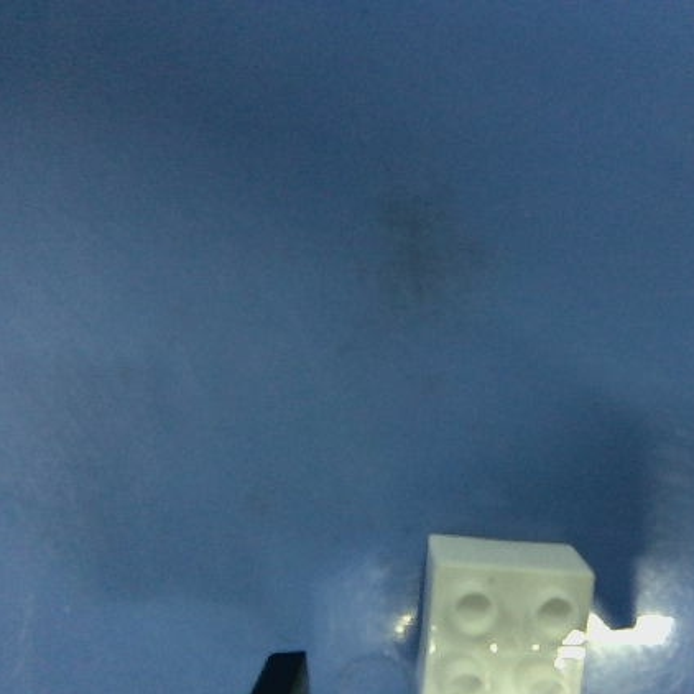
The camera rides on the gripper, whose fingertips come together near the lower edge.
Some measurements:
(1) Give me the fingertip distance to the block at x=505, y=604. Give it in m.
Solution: 0.016 m
